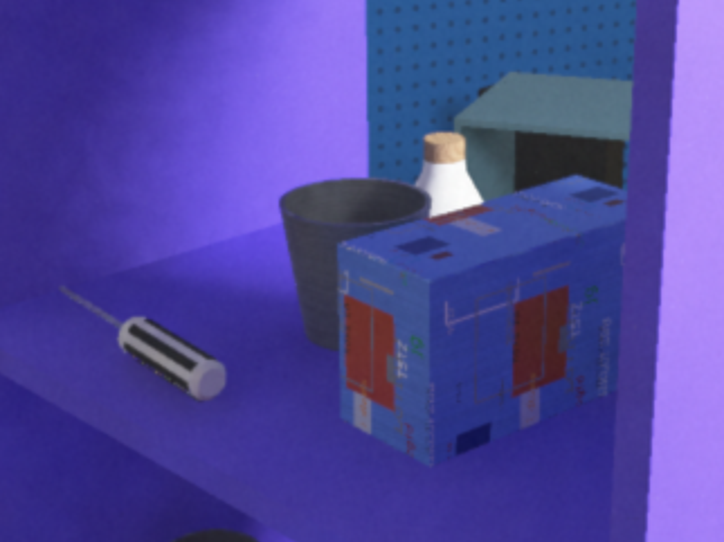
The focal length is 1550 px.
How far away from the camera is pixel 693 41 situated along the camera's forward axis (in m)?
0.463

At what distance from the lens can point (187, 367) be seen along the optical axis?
2.503 ft

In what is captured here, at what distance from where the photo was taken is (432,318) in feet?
2.220

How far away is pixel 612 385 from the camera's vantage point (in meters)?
0.771

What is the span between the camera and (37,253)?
89.6 centimetres

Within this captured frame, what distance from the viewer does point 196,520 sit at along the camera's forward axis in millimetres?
1037

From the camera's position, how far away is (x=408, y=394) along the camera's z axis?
2.301 feet
